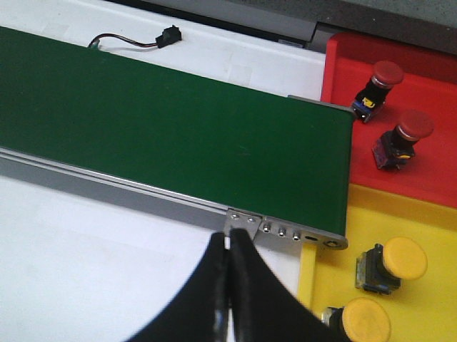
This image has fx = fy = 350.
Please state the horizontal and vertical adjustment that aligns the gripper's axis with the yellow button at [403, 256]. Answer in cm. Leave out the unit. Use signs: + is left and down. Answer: -14.9, 11.2
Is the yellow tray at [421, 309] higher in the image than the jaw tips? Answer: no
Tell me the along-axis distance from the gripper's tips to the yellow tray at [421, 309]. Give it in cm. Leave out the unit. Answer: 18.7
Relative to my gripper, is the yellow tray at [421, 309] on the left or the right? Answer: right
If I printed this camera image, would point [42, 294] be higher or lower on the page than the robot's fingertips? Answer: lower
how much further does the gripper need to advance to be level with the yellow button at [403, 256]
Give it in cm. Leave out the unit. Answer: 16.1
